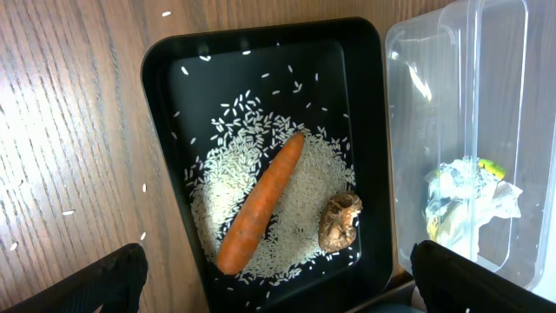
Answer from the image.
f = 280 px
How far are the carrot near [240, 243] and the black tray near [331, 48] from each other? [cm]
19.0 centimetres
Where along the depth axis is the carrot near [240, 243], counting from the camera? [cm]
23.4 centimetres
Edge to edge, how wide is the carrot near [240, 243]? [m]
0.023 metres
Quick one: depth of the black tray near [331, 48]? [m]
0.258 metres
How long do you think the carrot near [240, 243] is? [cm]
13.2 centimetres
